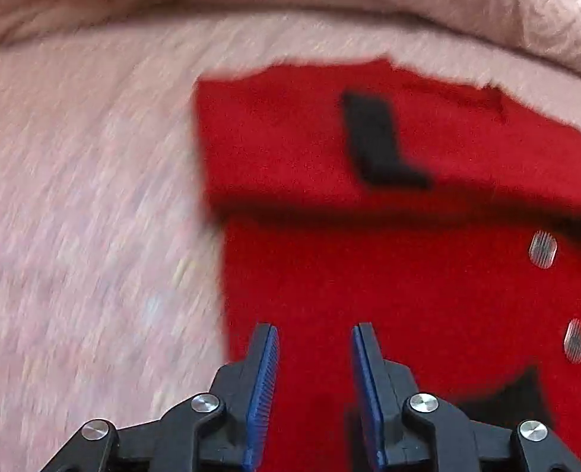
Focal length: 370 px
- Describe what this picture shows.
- A dark two-fingered gripper reaches over a red garment with black patches, partly folded and lying on a pale pinkish fabric surface.
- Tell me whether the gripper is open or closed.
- It's open.
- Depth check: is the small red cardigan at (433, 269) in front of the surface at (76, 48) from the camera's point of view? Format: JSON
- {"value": true}
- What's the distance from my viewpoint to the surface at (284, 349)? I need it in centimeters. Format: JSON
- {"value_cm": 15.9}
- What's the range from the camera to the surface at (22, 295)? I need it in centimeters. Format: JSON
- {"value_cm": 15.6}
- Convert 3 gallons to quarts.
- 12 quarts
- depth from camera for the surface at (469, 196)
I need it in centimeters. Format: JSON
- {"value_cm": 20.7}
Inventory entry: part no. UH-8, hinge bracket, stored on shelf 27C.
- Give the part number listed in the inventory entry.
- UH-8
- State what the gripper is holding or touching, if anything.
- The gripper doesn't appear to be holding anything, though its fingers are over the red fabric.
